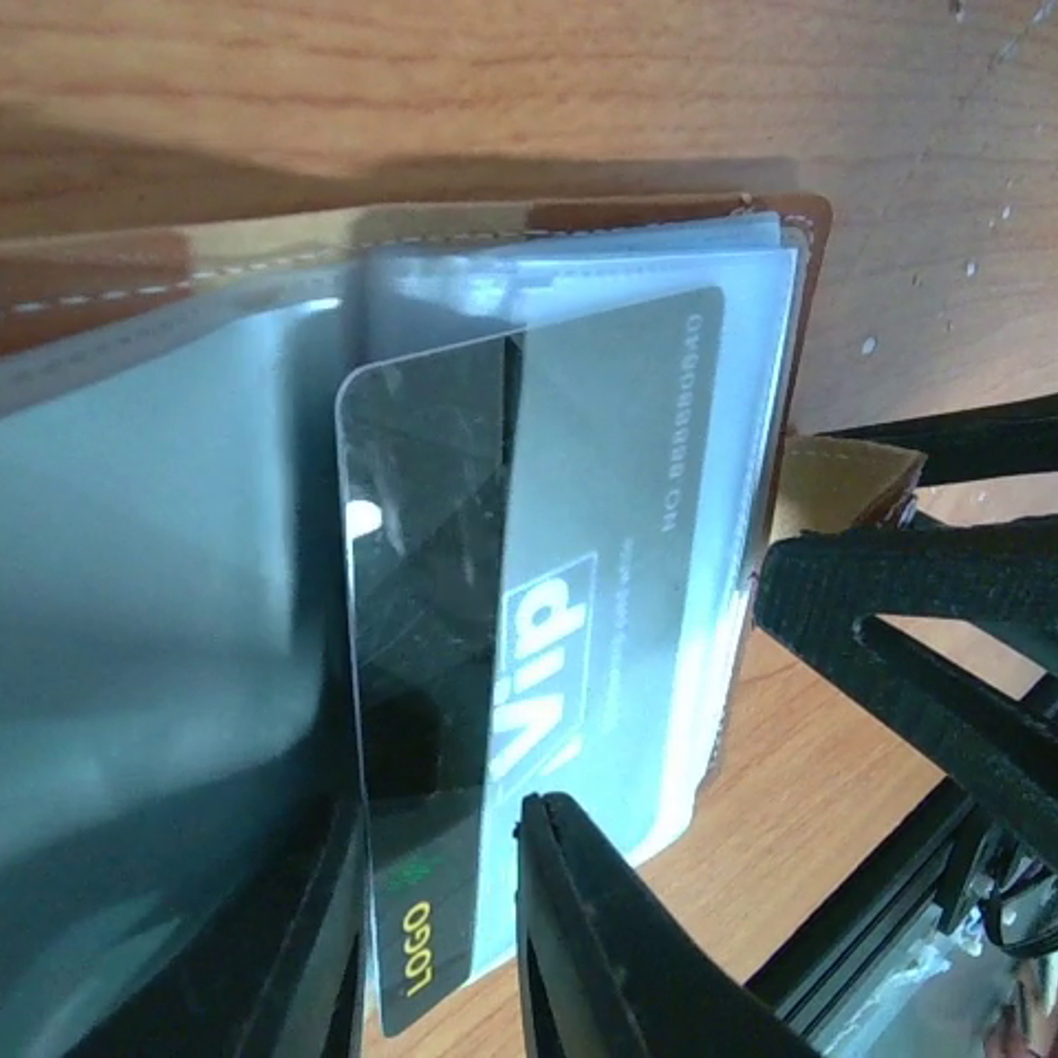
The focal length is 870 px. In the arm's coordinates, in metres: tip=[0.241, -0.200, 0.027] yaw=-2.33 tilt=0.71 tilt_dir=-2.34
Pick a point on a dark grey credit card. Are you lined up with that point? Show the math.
Dark grey credit card: at (446, 662)
Going straight down, the gripper lands at: (414, 825)
Offset right in the image ~ 0.005 m
Offset up in the image ~ 0.020 m
Image right, in the arm's axes = (cos(yaw), sin(yaw)) = (cos(-2.33), sin(-2.33)) = (-0.688, -0.725)
Image up, in the arm's axes = (-sin(yaw), cos(yaw)) = (0.725, -0.688)
Move = offset right * image right + offset up * image up = 0.005 * (-0.688, -0.725) + 0.020 * (0.725, -0.688) = (0.011, -0.017) m
Goal = tip + move = (0.241, -0.200) + (0.011, -0.017) = (0.252, -0.217) m
Length of the move = sqrt(0.011**2 + (-0.017)**2) = 0.02025 m
Lined up (within 0.02 m)? 0.02025 >= 0.02, so no
